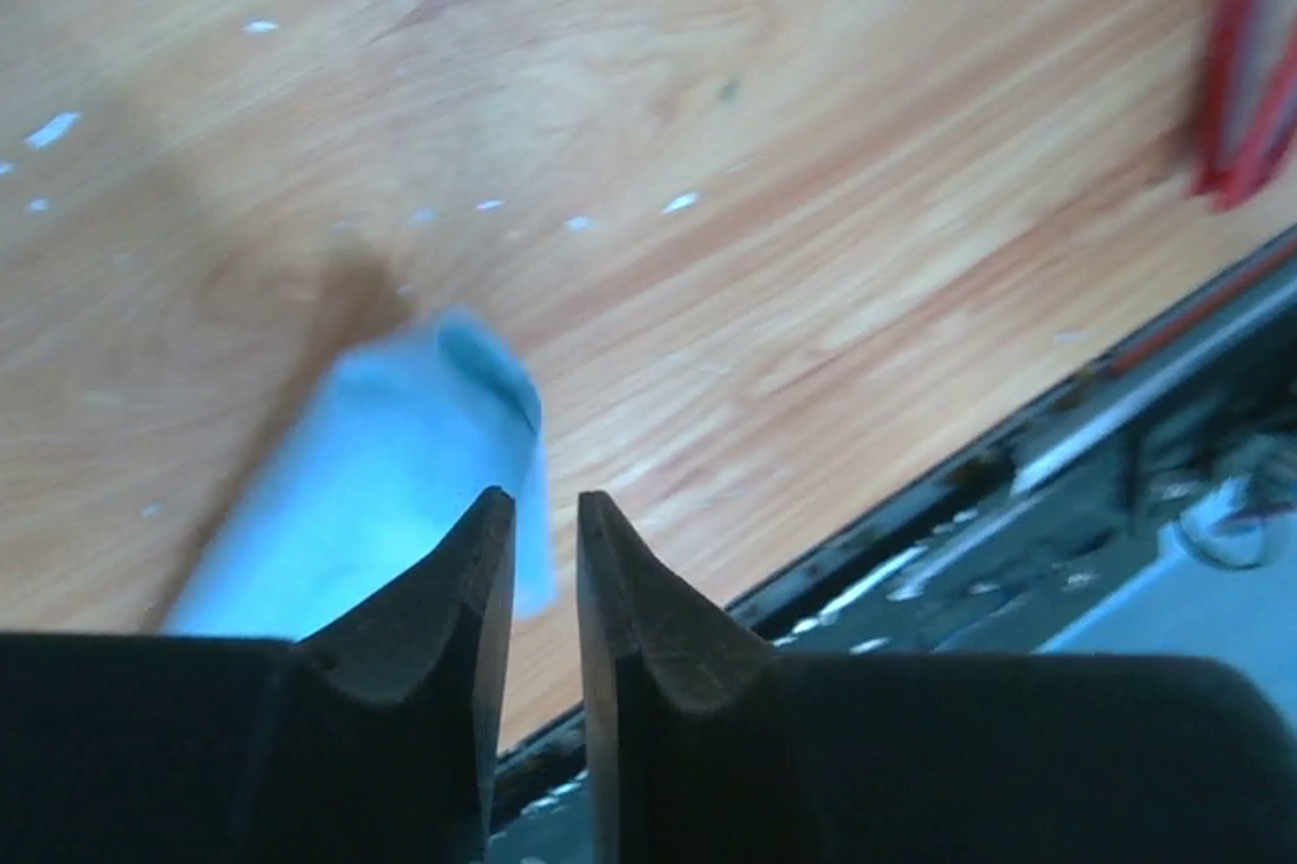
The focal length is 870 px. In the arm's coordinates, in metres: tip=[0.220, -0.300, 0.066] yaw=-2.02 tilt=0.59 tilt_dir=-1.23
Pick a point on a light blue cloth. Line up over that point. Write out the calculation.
Light blue cloth: at (417, 427)
Going straight down, the gripper lands at: (452, 382)
Error right in the picture ≈ -0.008 m
Error up in the picture ≈ -0.008 m
Picture right, in the arm's axes = (cos(yaw), sin(yaw)) = (cos(-2.02), sin(-2.02)) = (-0.434, -0.901)
Picture up, in the arm's axes = (-sin(yaw), cos(yaw)) = (0.901, -0.434)
Move = error right * picture right + error up * picture up = -0.008 * (-0.434, -0.901) + (-0.008) * (0.901, -0.434) = (-0.004, 0.011) m
New position = tip + move = (0.220, -0.300) + (-0.004, 0.011) = (0.216, -0.289) m
Distance to move = sqrt((-0.004)^2 + 0.011^2) = 0.012 m
Already lined up (within 0.02 m)? 0.012 < 0.02, so yes
